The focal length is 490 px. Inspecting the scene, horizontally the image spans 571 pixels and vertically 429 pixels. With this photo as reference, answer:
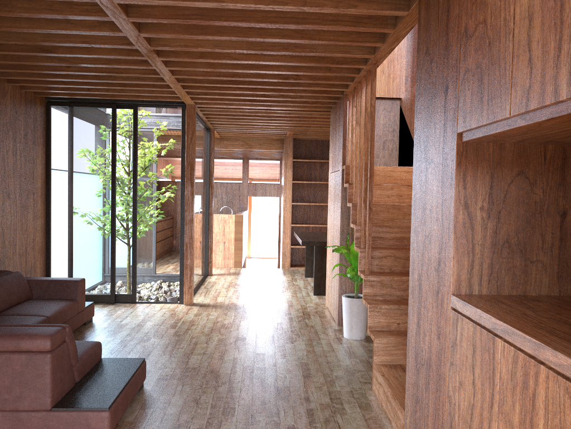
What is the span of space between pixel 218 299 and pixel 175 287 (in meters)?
1.61

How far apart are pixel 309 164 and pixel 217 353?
5.50m

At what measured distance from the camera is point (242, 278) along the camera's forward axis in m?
7.61

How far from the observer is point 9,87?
4.75m

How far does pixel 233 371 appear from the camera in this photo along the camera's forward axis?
3613mm

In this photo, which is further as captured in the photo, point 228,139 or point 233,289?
point 228,139

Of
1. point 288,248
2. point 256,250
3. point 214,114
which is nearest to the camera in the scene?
point 214,114

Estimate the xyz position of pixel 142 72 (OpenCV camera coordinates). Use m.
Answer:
(-1.29, -1.23, 4.23)

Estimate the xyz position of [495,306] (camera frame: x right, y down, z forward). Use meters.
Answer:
(0.73, 0.32, 1.78)

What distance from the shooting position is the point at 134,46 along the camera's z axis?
3404 mm

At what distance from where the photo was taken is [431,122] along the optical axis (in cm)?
225

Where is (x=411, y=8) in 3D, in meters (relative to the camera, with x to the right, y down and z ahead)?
(0.62, -1.10, 2.61)

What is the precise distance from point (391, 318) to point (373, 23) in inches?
77.6

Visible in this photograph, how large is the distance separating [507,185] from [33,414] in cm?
250

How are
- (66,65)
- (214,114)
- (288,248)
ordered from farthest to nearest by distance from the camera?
(288,248), (214,114), (66,65)

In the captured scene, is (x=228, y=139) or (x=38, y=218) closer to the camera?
(x=38, y=218)

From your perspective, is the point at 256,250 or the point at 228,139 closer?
the point at 228,139

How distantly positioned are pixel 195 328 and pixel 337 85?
266cm

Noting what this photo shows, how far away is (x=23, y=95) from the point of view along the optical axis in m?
5.02

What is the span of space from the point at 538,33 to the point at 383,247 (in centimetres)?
277

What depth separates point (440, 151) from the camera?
7.01 feet

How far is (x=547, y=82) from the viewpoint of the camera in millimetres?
1331

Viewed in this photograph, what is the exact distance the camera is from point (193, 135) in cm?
562
